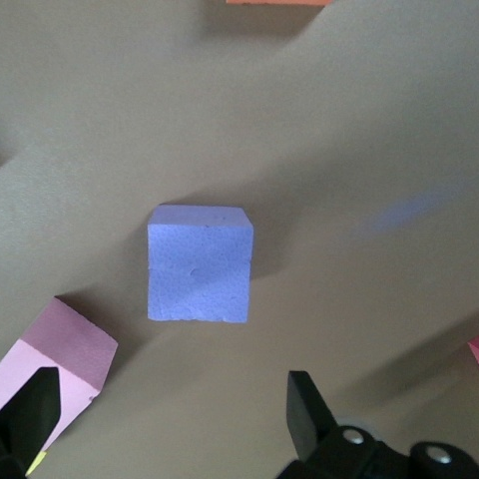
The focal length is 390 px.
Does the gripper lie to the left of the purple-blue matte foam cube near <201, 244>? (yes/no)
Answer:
yes
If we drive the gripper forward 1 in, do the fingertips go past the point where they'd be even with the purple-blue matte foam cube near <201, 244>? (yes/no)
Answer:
no
